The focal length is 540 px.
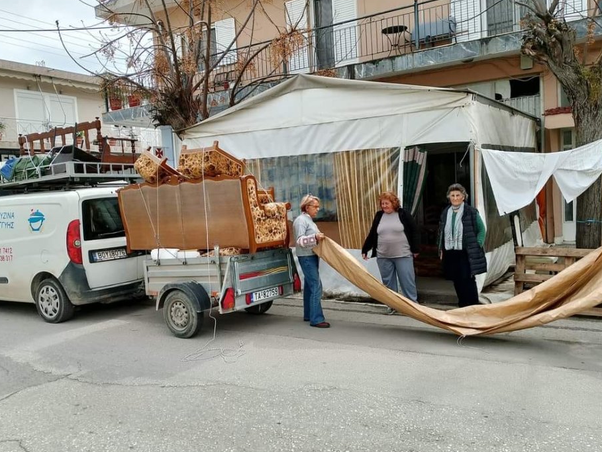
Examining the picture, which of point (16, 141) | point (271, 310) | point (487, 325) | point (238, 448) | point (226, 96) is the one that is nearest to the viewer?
point (238, 448)

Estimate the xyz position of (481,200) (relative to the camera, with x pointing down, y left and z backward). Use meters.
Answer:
(-0.36, -2.52, -7.61)

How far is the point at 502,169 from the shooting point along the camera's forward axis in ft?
24.0

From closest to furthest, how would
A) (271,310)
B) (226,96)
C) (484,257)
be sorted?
(484,257), (271,310), (226,96)

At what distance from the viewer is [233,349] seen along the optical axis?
5938mm

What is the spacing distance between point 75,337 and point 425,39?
9777 millimetres

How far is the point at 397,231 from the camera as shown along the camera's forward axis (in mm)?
7025

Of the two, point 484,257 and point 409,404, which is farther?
point 484,257

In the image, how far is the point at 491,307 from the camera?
5.73 metres

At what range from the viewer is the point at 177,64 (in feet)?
34.7

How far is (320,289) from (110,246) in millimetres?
3147

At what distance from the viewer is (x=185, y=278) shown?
6.58 meters

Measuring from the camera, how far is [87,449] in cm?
372

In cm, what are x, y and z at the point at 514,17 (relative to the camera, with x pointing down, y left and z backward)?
(-452, -463, -1187)

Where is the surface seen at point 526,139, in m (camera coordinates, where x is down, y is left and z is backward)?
(-1.64, -4.30, -10.43)

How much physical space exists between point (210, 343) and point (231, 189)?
1.79 metres

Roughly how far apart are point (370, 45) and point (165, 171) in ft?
27.3

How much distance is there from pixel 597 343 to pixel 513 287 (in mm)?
2768

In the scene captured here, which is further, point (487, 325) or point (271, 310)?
point (271, 310)

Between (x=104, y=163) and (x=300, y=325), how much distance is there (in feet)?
13.3

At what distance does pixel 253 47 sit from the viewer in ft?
48.5

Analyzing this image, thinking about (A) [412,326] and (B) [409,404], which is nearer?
(B) [409,404]

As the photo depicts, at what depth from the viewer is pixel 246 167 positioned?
693 cm
